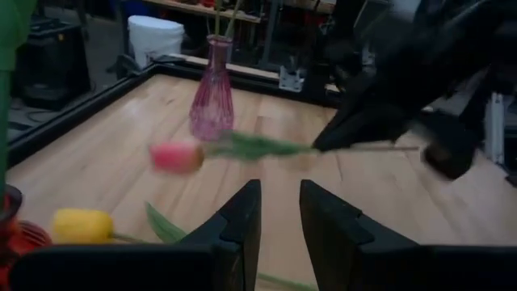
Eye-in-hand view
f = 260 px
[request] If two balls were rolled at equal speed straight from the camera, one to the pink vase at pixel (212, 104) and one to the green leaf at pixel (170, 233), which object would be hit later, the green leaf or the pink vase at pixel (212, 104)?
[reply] The pink vase.
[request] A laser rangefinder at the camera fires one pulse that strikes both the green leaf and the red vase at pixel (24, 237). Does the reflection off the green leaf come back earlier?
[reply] No.
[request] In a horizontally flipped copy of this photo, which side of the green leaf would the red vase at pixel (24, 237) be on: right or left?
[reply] Right.
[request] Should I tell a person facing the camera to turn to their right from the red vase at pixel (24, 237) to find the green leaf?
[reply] No.
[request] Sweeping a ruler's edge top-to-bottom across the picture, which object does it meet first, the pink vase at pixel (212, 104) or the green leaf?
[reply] The pink vase.
